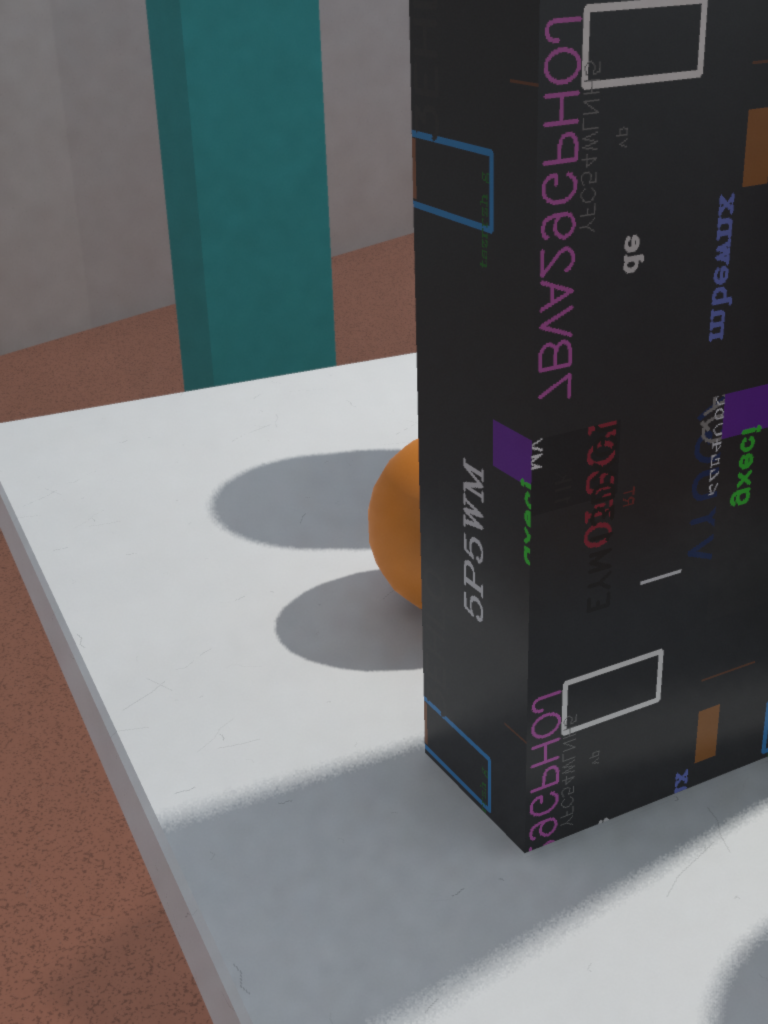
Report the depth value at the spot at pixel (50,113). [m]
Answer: Looks like 3.750 metres.
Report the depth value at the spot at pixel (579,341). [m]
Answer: Looks like 0.287 metres.
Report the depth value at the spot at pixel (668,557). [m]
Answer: Looks like 0.325 metres.
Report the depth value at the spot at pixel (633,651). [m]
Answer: Looks like 0.331 metres.
